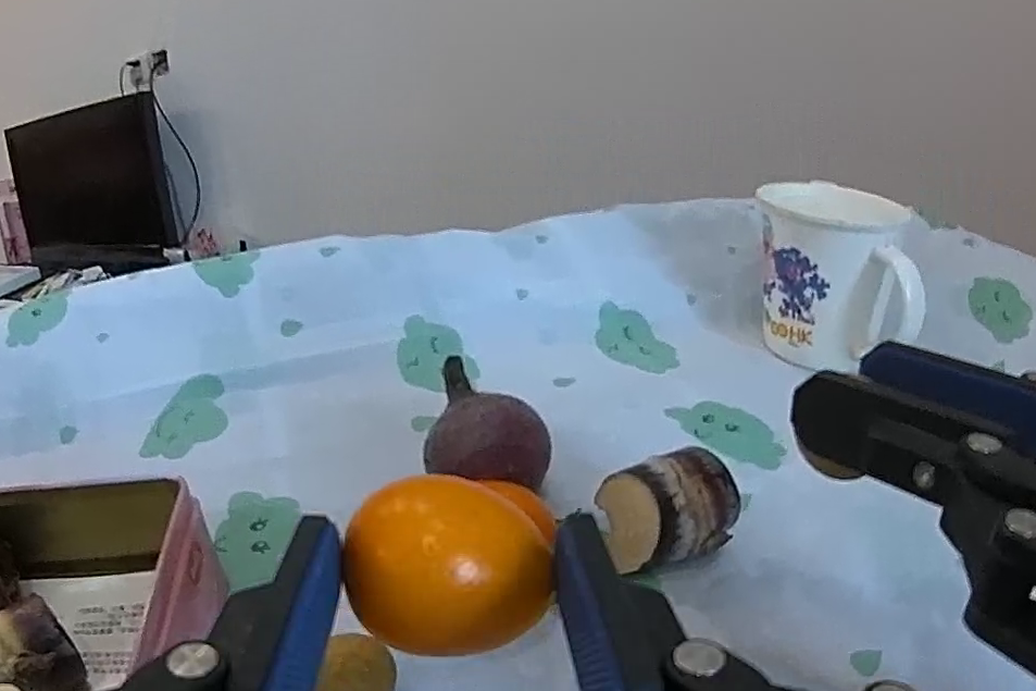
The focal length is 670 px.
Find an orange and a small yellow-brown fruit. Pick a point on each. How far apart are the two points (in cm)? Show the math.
Orange: at (444, 560), depth ≈ 10.7 cm
Small yellow-brown fruit: at (359, 674), depth ≈ 17.3 cm
Difference in the image plane ≈ 6.0 cm
Depth difference = 17.3 − 10.7 = 6.6 cm
Straight-line distance = √(difference in the image plane² + depth difference²) = √(6.0² + 6.6²) = 8.9 cm
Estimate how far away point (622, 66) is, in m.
1.172
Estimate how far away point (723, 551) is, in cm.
22.9
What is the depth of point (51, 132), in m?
1.668
